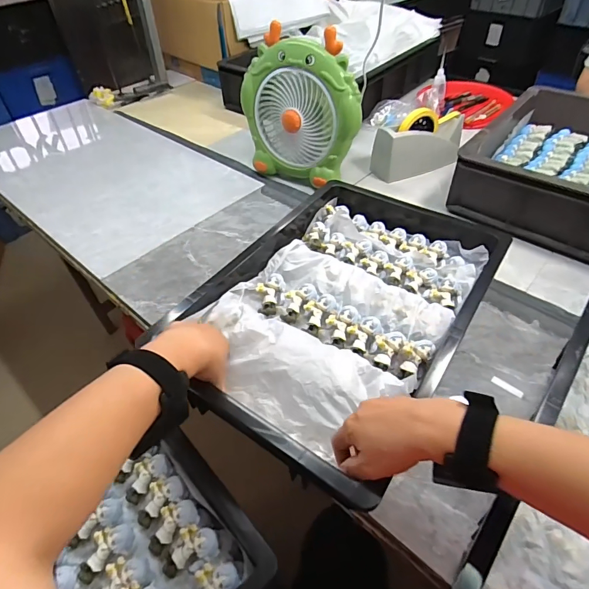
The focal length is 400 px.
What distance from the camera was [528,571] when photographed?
33.2 centimetres

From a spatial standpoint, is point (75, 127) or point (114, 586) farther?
point (75, 127)

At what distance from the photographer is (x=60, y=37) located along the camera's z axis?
1.519 metres

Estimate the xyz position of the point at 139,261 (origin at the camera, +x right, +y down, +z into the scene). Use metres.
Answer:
(-0.254, -0.054, 0.650)

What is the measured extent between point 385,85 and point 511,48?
981mm

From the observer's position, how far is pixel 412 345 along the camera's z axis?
0.470 metres

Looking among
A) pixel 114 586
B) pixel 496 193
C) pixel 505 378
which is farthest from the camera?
pixel 496 193

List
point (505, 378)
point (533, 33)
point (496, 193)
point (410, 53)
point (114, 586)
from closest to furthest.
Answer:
point (114, 586) → point (505, 378) → point (496, 193) → point (410, 53) → point (533, 33)

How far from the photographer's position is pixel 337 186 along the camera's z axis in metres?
0.635

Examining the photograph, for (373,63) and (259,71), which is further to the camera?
(373,63)

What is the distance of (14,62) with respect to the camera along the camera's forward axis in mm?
1462

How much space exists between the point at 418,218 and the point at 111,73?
59.62 inches

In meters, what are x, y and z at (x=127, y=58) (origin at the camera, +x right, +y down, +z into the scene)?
(-0.659, -0.930, 1.563)

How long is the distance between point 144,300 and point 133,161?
457 millimetres

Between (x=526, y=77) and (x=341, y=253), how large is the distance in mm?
1446

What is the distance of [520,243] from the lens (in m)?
0.628

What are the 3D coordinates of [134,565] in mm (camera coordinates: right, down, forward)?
(-165, 280, 408)

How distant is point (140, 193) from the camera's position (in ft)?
2.669

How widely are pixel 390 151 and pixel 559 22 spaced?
47.38 inches

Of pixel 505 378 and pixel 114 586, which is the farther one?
pixel 505 378

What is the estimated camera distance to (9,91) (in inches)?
58.52

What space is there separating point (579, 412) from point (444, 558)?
0.207 m

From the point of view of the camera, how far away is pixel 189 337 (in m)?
0.353
